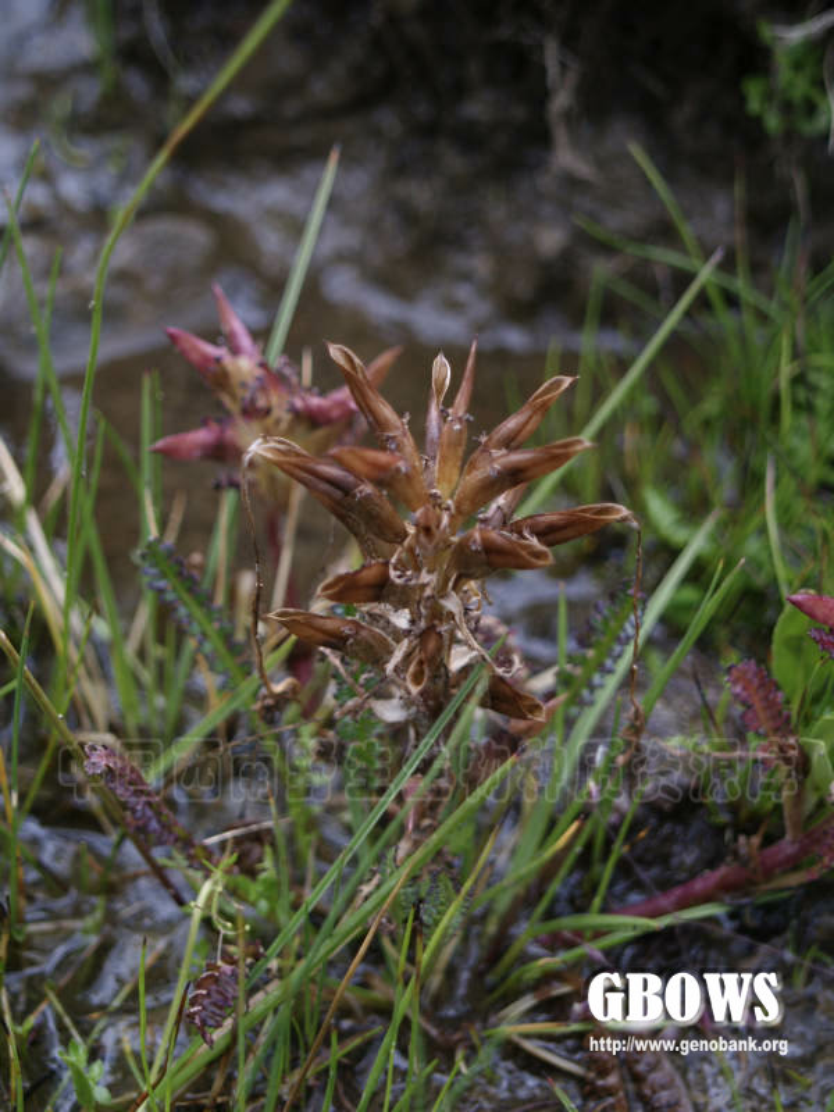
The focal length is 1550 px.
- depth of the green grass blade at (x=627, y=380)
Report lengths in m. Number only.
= 0.217
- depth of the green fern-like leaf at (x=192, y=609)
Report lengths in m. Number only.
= 0.199
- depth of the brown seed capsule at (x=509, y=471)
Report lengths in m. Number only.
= 0.163
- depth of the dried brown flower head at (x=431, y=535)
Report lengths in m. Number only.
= 0.163
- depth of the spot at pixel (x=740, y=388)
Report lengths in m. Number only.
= 0.290
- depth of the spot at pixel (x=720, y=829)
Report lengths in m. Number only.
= 0.214
